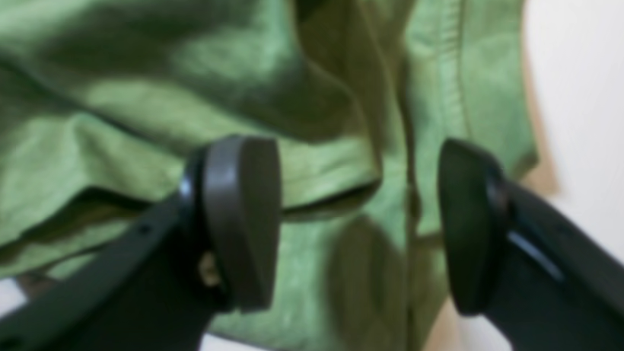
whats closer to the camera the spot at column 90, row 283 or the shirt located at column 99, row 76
the spot at column 90, row 283
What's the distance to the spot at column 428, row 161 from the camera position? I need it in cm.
approximately 14.3 centimeters
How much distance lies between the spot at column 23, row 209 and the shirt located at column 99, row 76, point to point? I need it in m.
approximately 0.054 meters
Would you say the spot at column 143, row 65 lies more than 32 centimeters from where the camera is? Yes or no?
no
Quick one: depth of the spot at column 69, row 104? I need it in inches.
approximately 6.0 inches
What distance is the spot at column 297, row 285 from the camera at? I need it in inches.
approximately 5.6 inches
